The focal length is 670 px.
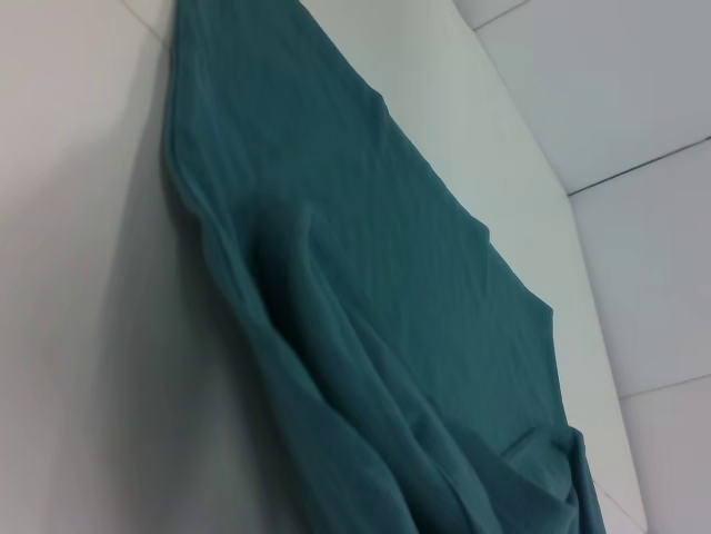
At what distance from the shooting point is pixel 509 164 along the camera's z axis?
0.867 meters

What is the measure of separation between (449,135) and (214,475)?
1.630ft

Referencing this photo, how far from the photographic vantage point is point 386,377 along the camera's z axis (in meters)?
0.367

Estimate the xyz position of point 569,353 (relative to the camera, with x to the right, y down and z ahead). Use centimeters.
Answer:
(25.8, 9.6, 79.6)

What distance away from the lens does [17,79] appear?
22.9cm

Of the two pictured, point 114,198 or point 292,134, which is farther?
point 292,134

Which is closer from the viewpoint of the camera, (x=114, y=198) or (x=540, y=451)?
(x=114, y=198)

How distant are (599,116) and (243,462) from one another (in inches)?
37.81

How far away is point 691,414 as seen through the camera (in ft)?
3.005

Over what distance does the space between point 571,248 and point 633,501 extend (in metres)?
0.386

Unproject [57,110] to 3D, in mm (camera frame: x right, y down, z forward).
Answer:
(-102, -56, 239)

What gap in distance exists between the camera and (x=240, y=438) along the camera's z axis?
0.261 metres

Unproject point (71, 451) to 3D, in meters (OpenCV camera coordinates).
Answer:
(-0.081, 0.052, 0.199)

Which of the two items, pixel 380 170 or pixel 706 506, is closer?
pixel 380 170

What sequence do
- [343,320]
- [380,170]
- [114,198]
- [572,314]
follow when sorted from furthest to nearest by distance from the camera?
[572,314]
[380,170]
[343,320]
[114,198]

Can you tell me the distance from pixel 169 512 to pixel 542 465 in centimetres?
39.6

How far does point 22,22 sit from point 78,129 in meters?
0.041

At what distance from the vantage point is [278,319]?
30.5 cm

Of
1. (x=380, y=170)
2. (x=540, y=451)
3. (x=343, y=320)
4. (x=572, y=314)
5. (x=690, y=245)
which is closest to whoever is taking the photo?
(x=343, y=320)

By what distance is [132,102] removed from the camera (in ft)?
0.902

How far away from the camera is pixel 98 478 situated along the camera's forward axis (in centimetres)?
20.3

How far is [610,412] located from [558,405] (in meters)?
0.263

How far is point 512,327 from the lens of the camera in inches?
24.63
